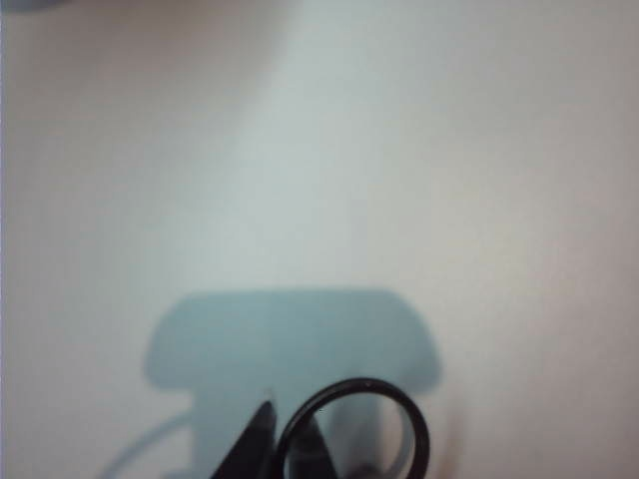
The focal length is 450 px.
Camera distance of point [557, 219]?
Around 117 mm.

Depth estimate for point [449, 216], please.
About 122 mm.

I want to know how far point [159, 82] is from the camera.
I'd say 145 mm.

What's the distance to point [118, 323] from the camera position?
139 mm or so.

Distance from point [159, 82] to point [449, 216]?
Around 100 mm.

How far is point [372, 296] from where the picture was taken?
It's roughly 124 mm from the lens.

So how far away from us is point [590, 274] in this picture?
Maybe 114 mm.

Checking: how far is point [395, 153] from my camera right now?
The camera is 127 mm from point [395, 153].

